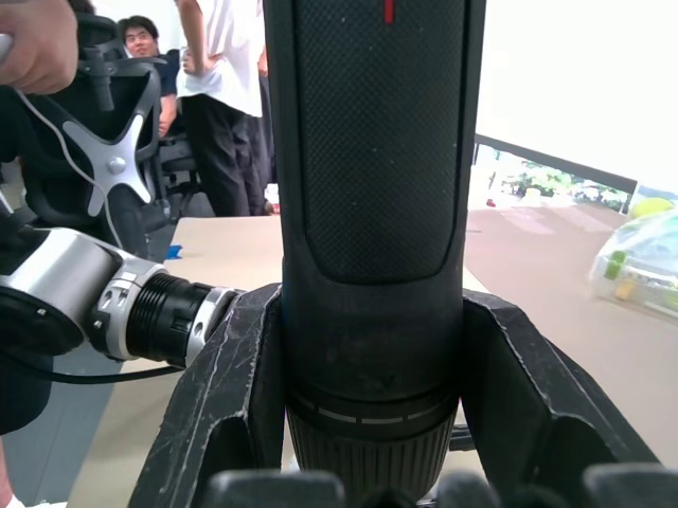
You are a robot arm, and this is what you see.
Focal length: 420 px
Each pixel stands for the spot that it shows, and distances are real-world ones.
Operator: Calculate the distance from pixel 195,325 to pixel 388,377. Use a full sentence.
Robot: The distance separating pixel 195,325 and pixel 388,377 is roughly 20.9 cm.
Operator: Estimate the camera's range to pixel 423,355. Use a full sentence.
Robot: Relative to the camera, pixel 423,355 sits at a depth of 7.3 cm.
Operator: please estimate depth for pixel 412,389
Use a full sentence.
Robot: Judging by eye, pixel 412,389 is 7.4 cm from the camera.
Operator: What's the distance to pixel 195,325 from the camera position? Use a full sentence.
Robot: Seen from the camera, pixel 195,325 lies at a depth of 25.6 cm.
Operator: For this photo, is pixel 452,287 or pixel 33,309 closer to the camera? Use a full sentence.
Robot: In the depth comparison of pixel 452,287 and pixel 33,309, the closer one is pixel 452,287.
